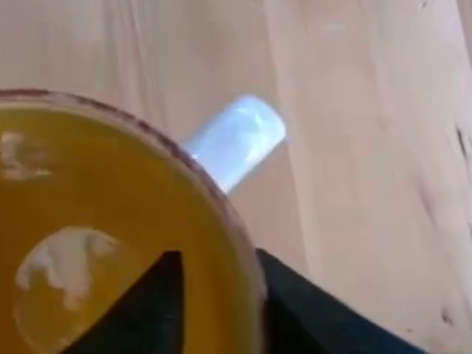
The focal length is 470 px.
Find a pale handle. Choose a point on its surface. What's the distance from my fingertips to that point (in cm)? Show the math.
Where the fingertips would meet: at (217, 269), depth ≈ 10.9 cm
Pale handle: at (241, 136), depth ≈ 10.3 cm
Ahead = object depth - fingertip depth = 10.3 - 10.9 = -0.6 cm
Right of the fingertips ≈ 0.5 cm
Down from the fingertips ≈ -3.0 cm
Distance = √(ahead² + right² + down²) = √((-0.6)² + 0.5² + (-3.0)²) = 3.1 cm
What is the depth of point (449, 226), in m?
0.192
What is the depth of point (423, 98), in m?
0.199
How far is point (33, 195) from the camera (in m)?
0.116
